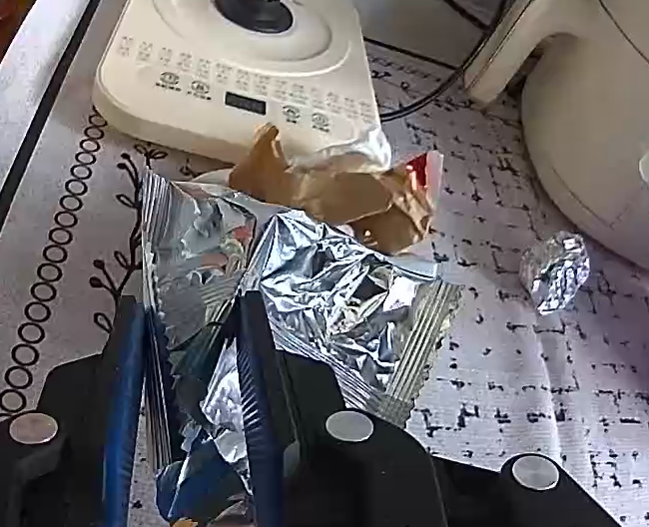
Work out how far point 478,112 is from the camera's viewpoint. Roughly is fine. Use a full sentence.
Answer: Measured from the camera, point 478,112 is 49 centimeters away.
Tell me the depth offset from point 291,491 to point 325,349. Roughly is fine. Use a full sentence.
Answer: Point 325,349 is farther from the camera than point 291,491 by 6 centimeters.
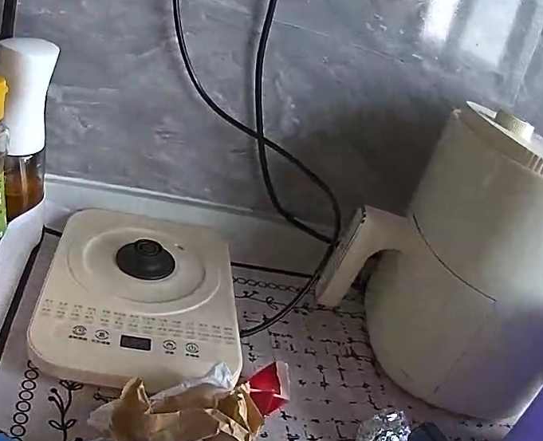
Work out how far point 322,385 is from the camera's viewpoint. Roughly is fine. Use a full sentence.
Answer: Measured from the camera, point 322,385 is 42 centimeters away.
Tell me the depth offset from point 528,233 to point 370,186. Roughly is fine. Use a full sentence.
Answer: Point 370,186 is farther from the camera than point 528,233 by 21 centimeters.
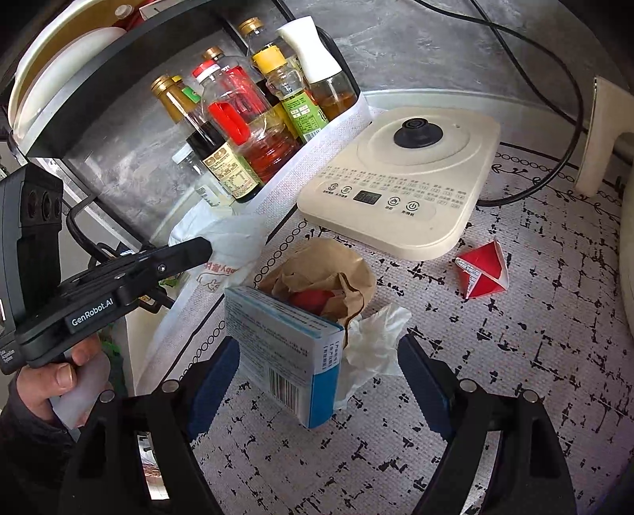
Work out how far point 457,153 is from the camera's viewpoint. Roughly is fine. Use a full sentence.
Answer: Measured from the camera, point 457,153 is 18 centimeters away.
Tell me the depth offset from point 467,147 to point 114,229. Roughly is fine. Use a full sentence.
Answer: Point 114,229 is farther from the camera than point 467,147 by 14 centimeters.
